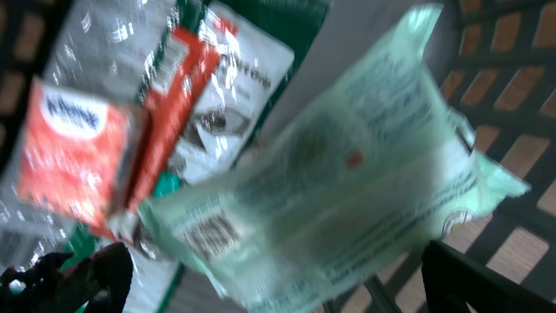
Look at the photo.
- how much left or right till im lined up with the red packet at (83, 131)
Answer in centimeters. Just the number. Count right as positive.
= -11.0
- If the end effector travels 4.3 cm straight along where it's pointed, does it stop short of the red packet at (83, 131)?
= yes
